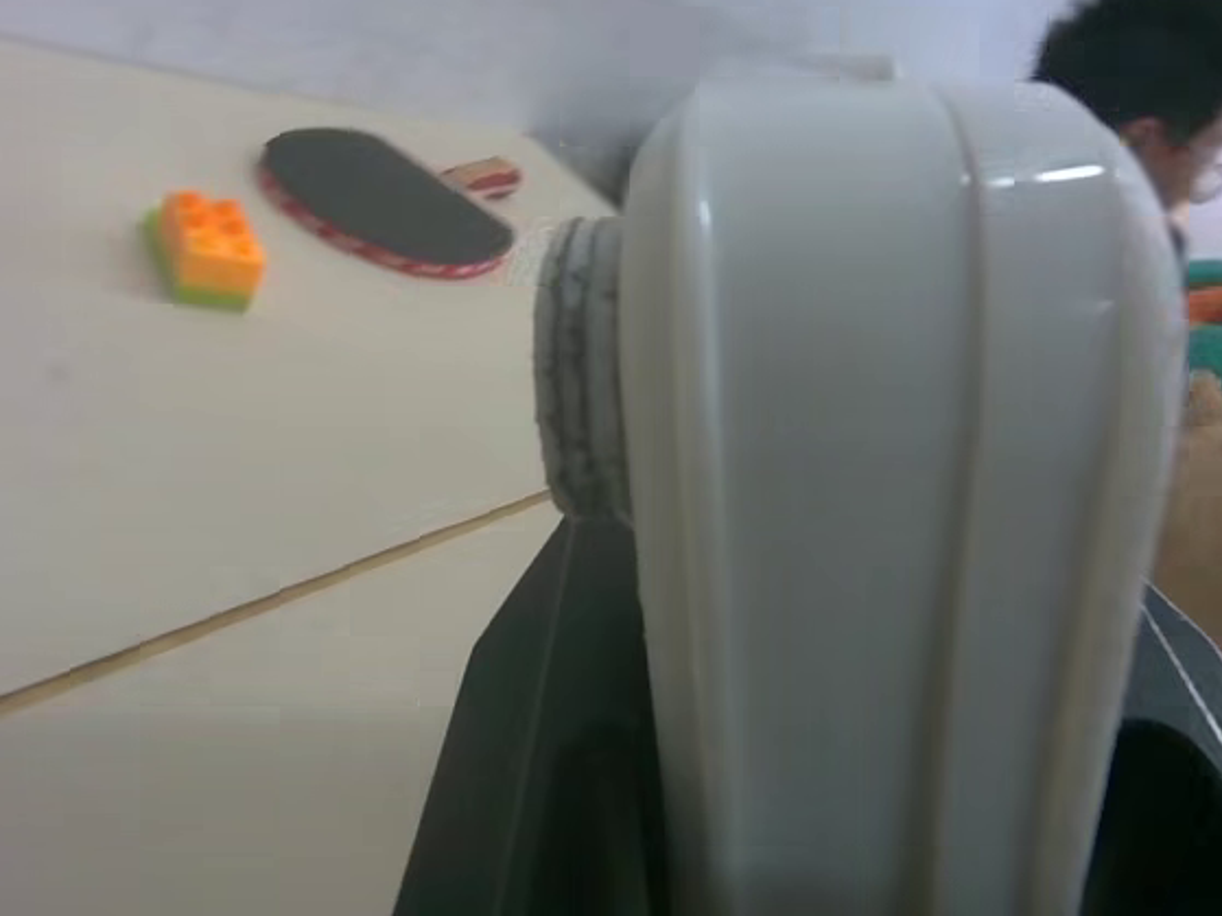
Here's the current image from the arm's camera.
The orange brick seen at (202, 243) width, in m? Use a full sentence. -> To fit around the orange brick seen at (202, 243), the fingers should spread 0.036 metres.
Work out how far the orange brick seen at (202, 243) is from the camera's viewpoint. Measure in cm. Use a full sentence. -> The camera sees the orange brick seen at (202, 243) at a depth of 32.9 centimetres.
